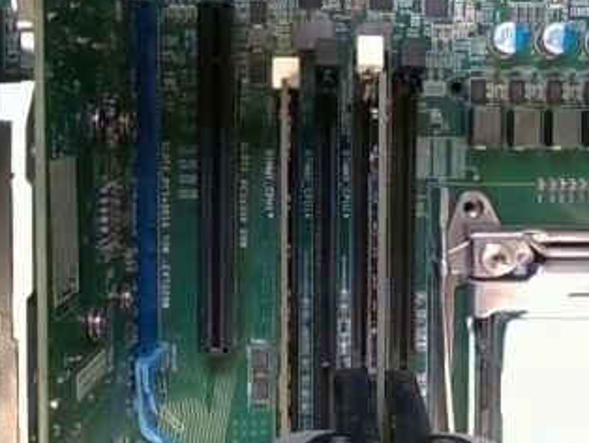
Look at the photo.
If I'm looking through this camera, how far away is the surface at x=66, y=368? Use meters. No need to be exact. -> 0.14 m.
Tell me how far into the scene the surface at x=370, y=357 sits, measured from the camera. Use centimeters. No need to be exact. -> 20 cm from the camera.
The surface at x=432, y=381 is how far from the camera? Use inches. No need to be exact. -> Around 8 in.
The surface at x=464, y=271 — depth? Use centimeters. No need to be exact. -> The depth is 20 cm.
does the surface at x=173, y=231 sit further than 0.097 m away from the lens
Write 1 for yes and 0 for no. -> 1
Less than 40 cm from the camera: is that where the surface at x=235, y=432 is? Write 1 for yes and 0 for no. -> 1
